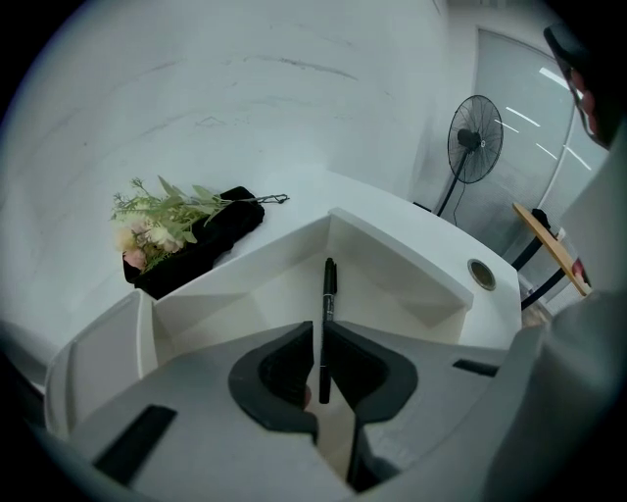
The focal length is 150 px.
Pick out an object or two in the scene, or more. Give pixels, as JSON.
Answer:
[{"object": "standing fan", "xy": [474, 147]}]

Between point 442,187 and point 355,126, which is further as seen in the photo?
point 442,187

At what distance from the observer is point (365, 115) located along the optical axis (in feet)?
1.405

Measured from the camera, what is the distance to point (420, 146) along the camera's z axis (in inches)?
34.73

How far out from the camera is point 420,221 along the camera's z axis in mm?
277

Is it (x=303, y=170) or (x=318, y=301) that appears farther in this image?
(x=303, y=170)

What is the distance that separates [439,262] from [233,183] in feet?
1.464

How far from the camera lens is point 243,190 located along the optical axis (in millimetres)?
307

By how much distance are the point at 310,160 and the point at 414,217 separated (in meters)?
0.332

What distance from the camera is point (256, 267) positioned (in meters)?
0.149

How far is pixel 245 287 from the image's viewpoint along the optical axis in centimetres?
15.5

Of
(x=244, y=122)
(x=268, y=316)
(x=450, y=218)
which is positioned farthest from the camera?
(x=450, y=218)

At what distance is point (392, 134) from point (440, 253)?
0.733m

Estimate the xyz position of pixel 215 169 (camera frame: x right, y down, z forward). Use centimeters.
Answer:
(-21.2, -17.2, 25.8)

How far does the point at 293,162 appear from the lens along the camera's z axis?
14.89 inches

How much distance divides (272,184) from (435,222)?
41.3 cm

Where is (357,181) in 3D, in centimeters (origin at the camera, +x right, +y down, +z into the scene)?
(12.5, -19.9, 40.3)

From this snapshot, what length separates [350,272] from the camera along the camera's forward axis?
0.183 metres
